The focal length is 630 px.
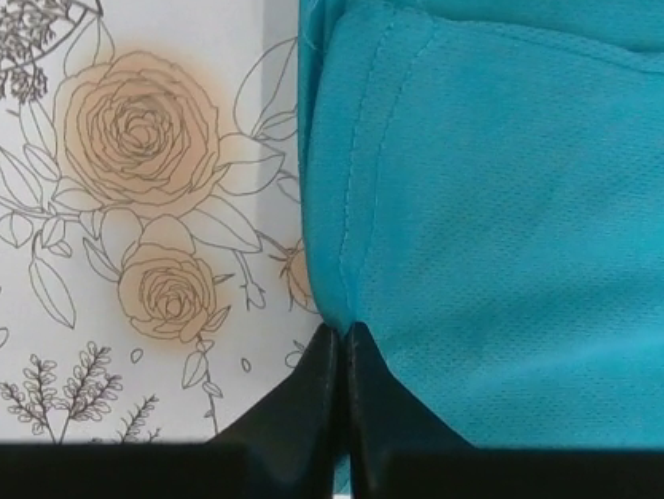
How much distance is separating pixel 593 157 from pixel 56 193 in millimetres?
133

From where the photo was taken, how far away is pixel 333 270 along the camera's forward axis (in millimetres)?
158

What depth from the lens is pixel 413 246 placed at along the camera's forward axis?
6.17 inches

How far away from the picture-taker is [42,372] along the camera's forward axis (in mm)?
173

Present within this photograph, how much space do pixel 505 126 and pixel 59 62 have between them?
0.107 meters

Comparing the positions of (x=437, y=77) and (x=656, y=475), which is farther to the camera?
(x=437, y=77)

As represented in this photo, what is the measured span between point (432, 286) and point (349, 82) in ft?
0.177

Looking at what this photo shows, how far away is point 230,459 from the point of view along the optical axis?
0.036 m

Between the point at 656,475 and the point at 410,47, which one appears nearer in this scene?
the point at 656,475

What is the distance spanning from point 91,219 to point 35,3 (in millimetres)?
52

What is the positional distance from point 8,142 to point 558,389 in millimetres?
153

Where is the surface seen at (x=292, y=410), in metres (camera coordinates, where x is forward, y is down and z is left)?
(0.092, 0.024, 0.006)

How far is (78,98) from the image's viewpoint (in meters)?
0.152

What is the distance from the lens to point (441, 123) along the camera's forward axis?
5.84 inches

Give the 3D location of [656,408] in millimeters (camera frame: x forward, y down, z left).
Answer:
(164, 43, -87)

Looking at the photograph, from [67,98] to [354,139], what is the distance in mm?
70

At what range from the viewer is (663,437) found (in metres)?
0.165

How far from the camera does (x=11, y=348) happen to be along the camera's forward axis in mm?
171

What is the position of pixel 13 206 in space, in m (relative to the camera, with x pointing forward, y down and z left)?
(0.160, -0.011, 0.081)

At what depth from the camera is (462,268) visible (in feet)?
0.514
